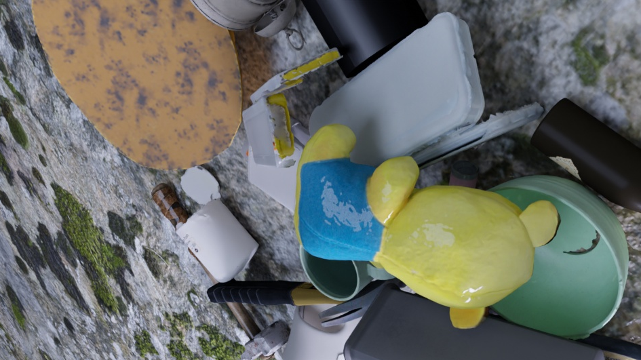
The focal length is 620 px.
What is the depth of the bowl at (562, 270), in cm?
54.1
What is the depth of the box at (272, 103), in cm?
59.1
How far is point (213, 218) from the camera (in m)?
0.834
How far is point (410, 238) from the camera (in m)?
0.473
